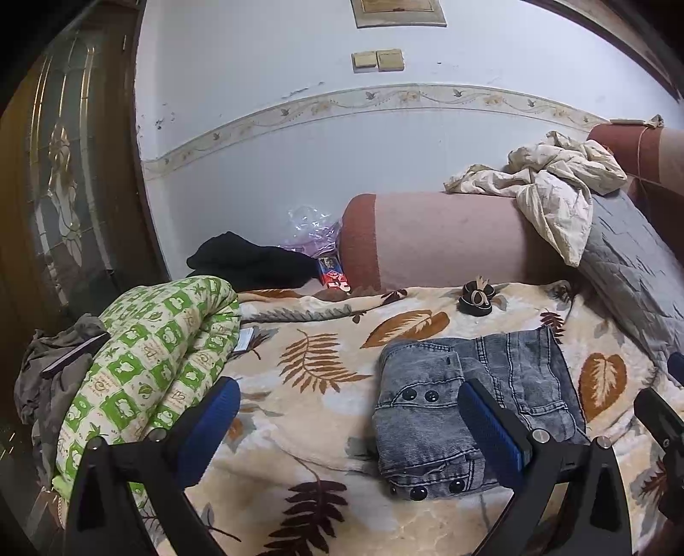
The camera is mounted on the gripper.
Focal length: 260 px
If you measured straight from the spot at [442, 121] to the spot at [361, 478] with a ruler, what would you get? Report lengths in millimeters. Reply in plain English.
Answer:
Between the spot at [442, 121] and the spot at [361, 478], the distance is 935 mm.
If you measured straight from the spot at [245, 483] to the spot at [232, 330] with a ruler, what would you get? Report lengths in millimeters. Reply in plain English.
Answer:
Between the spot at [245, 483] and the spot at [232, 330], the distance is 302 mm.
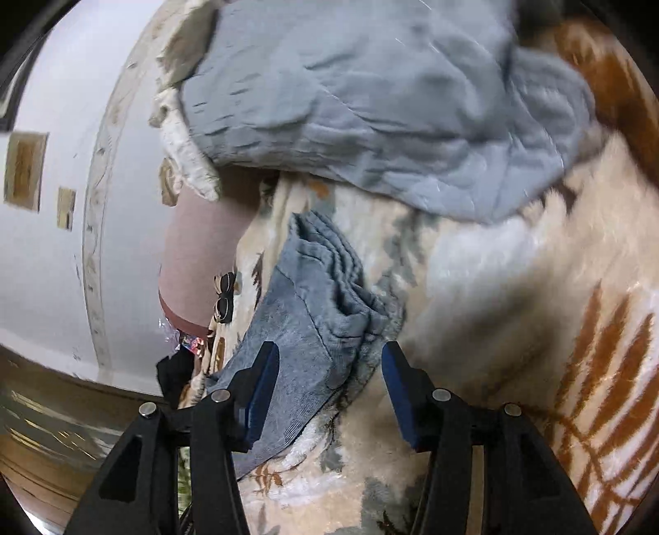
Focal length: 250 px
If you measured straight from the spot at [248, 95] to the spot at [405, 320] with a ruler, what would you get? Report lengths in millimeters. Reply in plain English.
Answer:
Between the spot at [248, 95] and the spot at [405, 320], the distance is 243 mm.
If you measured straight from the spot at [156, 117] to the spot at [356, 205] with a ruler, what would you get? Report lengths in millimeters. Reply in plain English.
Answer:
Between the spot at [156, 117] and the spot at [356, 205], the distance is 602 mm.
